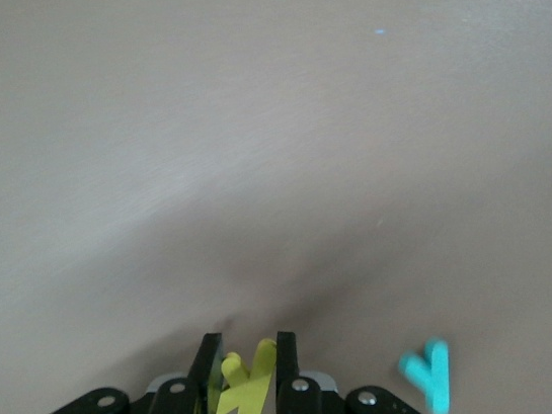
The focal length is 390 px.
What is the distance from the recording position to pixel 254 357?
17.1cm

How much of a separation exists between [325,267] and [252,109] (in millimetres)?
84

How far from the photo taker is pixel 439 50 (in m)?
0.202

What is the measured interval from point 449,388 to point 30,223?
0.218 metres

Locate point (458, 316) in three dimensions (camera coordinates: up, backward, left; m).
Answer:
(-0.056, -0.202, -0.094)

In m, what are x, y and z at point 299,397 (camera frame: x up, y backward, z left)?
(-0.055, -0.112, -0.007)

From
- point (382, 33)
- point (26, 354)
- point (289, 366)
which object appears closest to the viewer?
point (289, 366)

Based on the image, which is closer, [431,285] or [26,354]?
[26,354]

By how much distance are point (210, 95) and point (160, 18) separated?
43 mm

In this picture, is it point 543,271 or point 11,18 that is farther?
point 543,271

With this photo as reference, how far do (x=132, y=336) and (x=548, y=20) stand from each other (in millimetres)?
268

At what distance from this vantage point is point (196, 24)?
18.5 centimetres

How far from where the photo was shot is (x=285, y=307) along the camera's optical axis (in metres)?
0.190

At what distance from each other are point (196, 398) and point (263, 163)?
10.9cm

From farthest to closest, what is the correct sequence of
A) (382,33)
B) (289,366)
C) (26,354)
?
(382,33), (26,354), (289,366)

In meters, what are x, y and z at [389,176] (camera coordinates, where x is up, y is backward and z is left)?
(0.015, -0.198, -0.057)

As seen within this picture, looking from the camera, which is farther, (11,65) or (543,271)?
(543,271)

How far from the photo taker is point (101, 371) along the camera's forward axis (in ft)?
0.584

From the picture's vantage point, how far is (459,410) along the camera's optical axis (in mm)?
201

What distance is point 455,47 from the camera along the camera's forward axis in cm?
20.3

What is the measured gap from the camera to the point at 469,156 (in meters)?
0.204

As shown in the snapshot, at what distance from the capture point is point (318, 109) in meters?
0.193

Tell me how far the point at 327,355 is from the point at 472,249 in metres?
0.093
